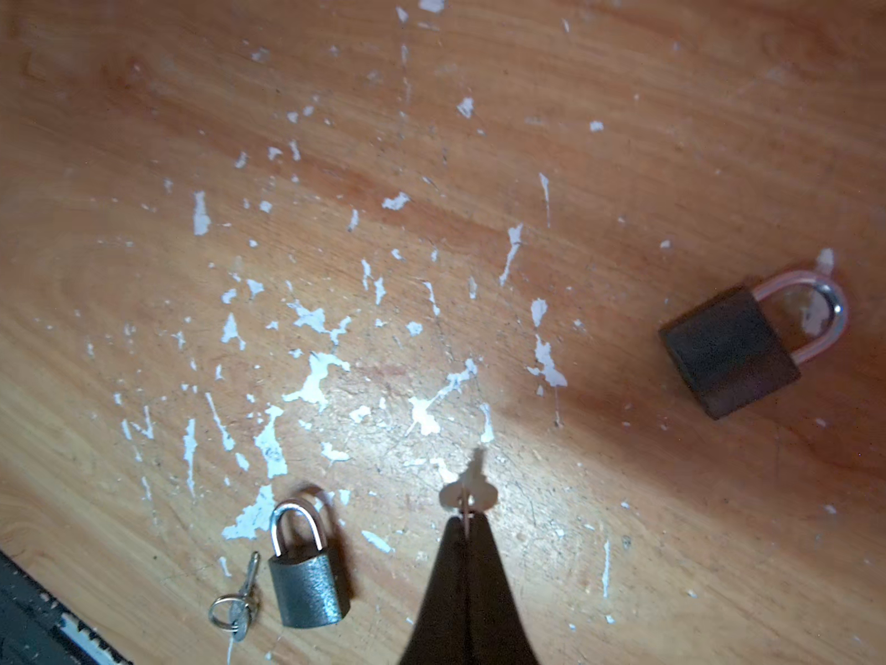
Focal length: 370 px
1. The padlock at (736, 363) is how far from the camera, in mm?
Roughly 120 millimetres.
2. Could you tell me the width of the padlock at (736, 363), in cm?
Around 3.3 centimetres across.
